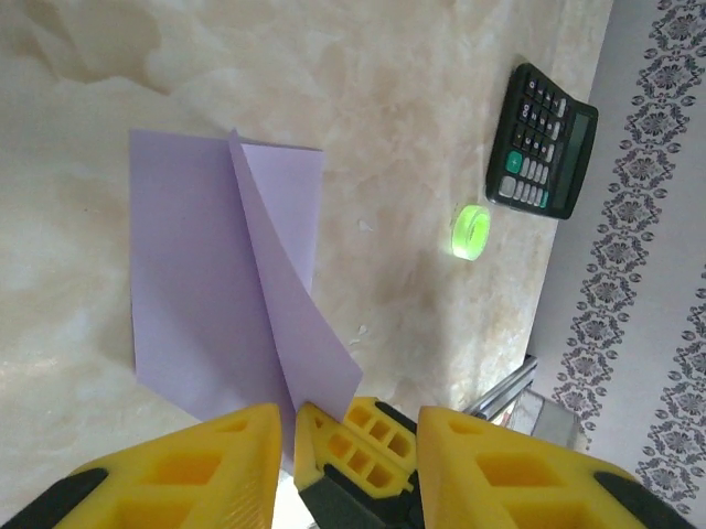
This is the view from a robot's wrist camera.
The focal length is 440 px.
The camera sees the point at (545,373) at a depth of 28 in.
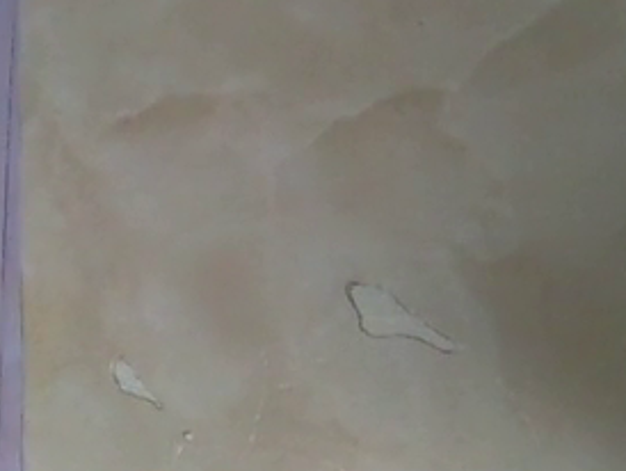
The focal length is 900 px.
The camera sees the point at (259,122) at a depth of 5 in.
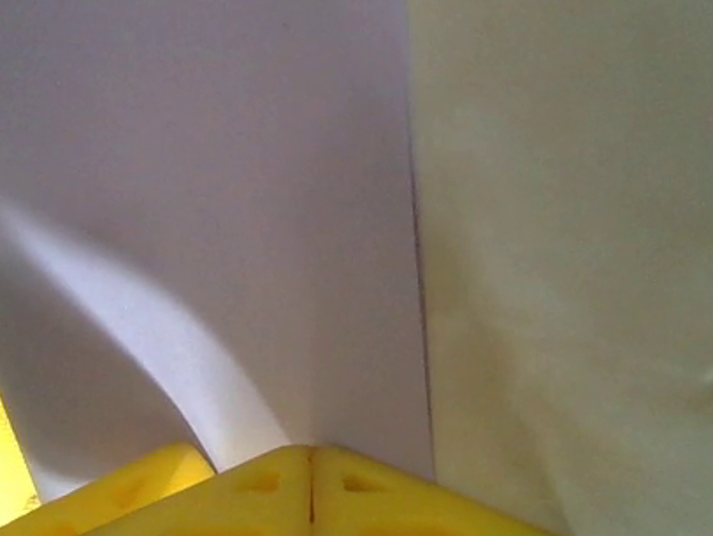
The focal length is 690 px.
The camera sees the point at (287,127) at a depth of 3 in.
